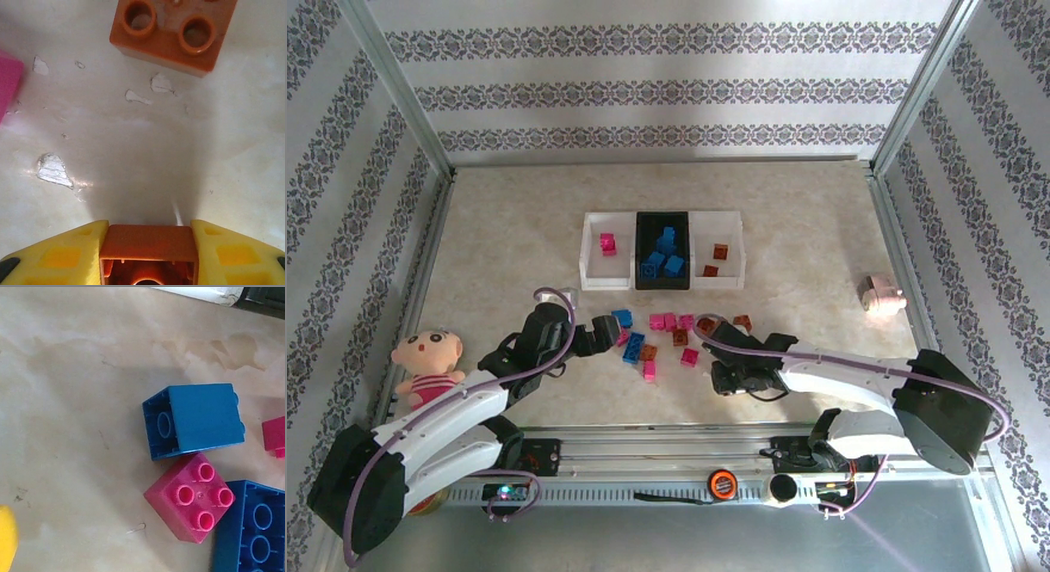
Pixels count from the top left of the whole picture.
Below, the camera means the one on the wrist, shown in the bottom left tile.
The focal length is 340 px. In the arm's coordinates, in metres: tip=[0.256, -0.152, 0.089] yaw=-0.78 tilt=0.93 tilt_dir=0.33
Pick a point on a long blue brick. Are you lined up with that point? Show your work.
Long blue brick: pixel (250, 555)
Spot straight below the gripper: (97, 523)
Offset right in the image ≈ 0.071 m
Offset up in the image ≈ -0.015 m
Image right, in the arm's axes = (cos(yaw), sin(yaw)) = (cos(-0.78), sin(-0.78)) = (0.711, -0.703)
Image up, in the arm's axes = (-sin(yaw), cos(yaw)) = (0.703, 0.711)
Move = offset right * image right + offset up * image up = 0.071 * (0.711, -0.703) + (-0.015) * (0.703, 0.711) = (0.040, -0.061) m
New position = tip + move = (0.256, -0.152) + (0.040, -0.061) = (0.296, -0.213) m
Length of the move = sqrt(0.040^2 + (-0.061)^2) = 0.073 m
Lined up (within 0.02 m)? 0.073 >= 0.02, so no
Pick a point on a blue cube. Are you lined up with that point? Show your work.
Blue cube: pixel (195, 418)
Spot straight below the gripper: (97, 523)
Offset right in the image ≈ 0.032 m
Offset up in the image ≈ 0.047 m
Image right, in the arm's axes = (cos(yaw), sin(yaw)) = (cos(-0.78), sin(-0.78)) = (0.711, -0.703)
Image up, in the arm's axes = (-sin(yaw), cos(yaw)) = (0.703, 0.711)
Move = offset right * image right + offset up * image up = 0.032 * (0.711, -0.703) + 0.047 * (0.703, 0.711) = (0.056, 0.011) m
New position = tip + move = (0.256, -0.152) + (0.056, 0.011) = (0.312, -0.141) m
Length of the move = sqrt(0.056^2 + 0.011^2) = 0.057 m
Lined up (within 0.02 m)? 0.057 >= 0.02, so no
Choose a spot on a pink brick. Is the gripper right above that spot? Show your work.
Pink brick: pixel (189, 495)
Spot straight below the gripper: (97, 523)
Offset right in the image ≈ 0.035 m
Offset up in the image ≈ 0.012 m
Image right, in the arm's axes = (cos(yaw), sin(yaw)) = (cos(-0.78), sin(-0.78)) = (0.711, -0.703)
Image up, in the arm's axes = (-sin(yaw), cos(yaw)) = (0.703, 0.711)
Move = offset right * image right + offset up * image up = 0.035 * (0.711, -0.703) + 0.012 * (0.703, 0.711) = (0.033, -0.016) m
New position = tip + move = (0.256, -0.152) + (0.033, -0.016) = (0.289, -0.168) m
Length of the move = sqrt(0.033^2 + (-0.016)^2) = 0.037 m
Lined up (within 0.02 m)? 0.037 >= 0.02, so no
